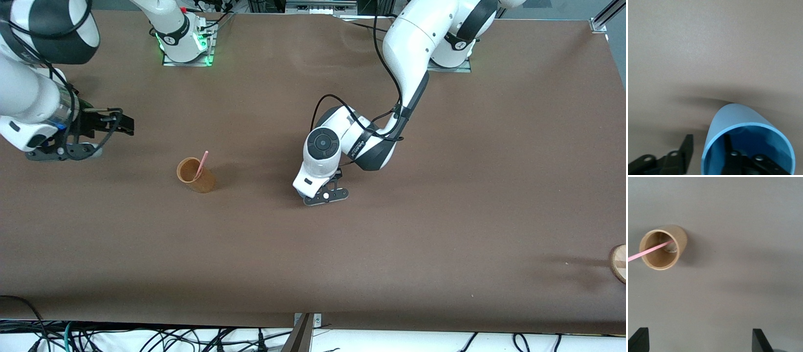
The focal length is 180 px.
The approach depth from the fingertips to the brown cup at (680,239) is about 22.4 centimeters.
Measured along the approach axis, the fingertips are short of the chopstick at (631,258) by 15.3 centimeters.
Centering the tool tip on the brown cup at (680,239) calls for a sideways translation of 6.0 centimeters left.
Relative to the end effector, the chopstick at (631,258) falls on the left.
